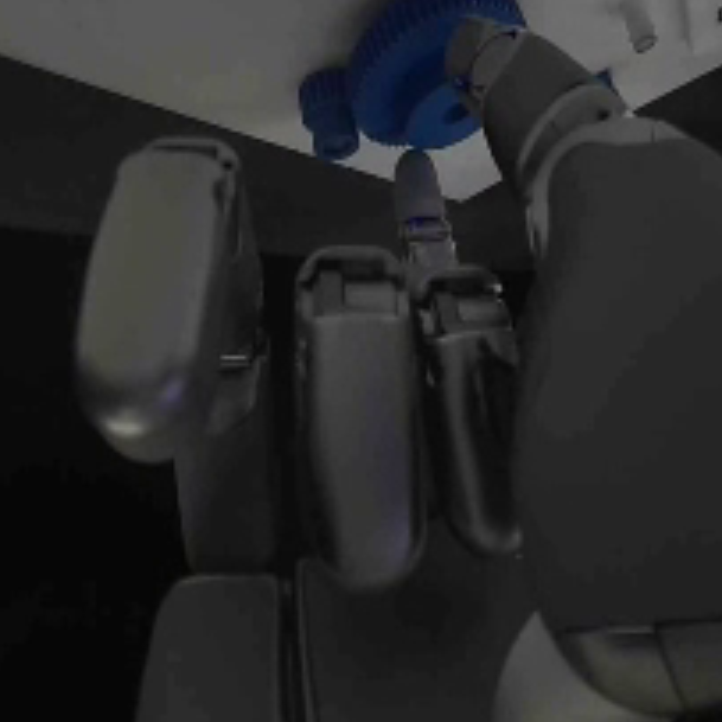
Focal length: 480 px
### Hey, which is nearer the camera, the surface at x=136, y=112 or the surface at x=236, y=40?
The surface at x=236, y=40.

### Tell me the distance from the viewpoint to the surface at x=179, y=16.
4.5 inches.

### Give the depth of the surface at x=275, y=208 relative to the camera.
10.1 inches.

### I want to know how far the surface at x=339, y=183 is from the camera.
9.6 inches.

